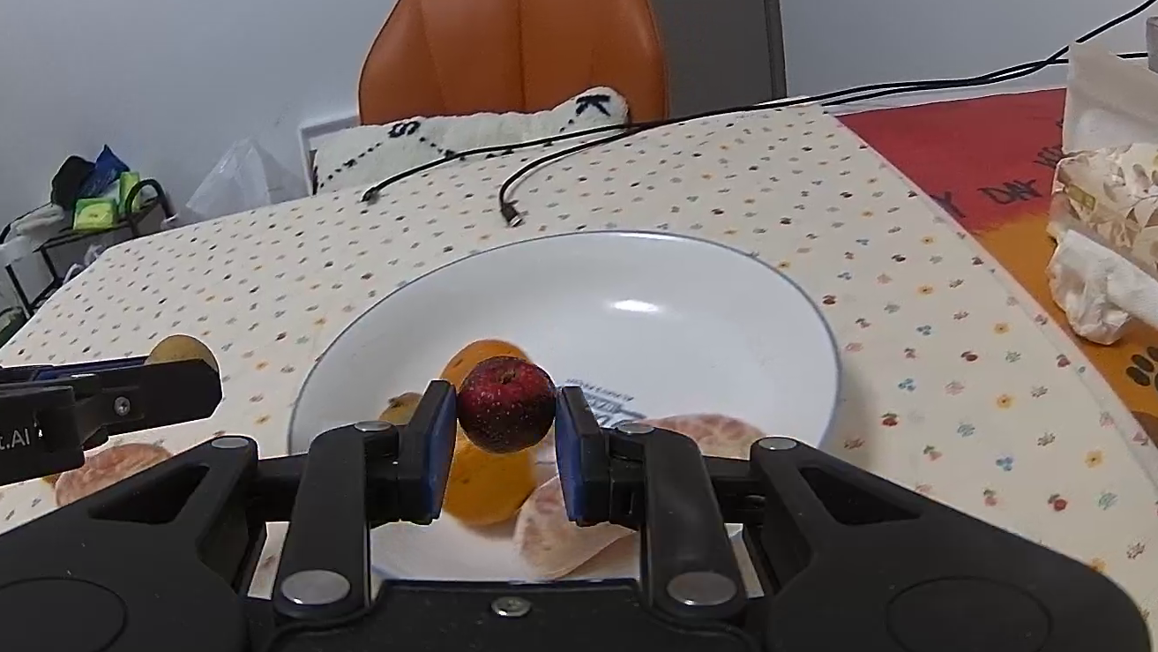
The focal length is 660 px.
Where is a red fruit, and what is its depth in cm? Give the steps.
Position in the image: (508, 396)
Edge pixels: (506, 355), (506, 453)
Size in the image = 453 - 355 = 98 px
True size ≈ 2.1 cm
Depth = focal length * true size / size in the image = 660 * 2.1 / 98 = 14.1 cm
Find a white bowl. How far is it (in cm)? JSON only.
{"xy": [665, 325], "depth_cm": 29.5}
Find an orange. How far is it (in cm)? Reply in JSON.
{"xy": [489, 488], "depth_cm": 20.7}
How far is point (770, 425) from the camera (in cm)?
21.4
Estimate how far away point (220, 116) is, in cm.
181.0
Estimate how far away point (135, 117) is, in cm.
179.7
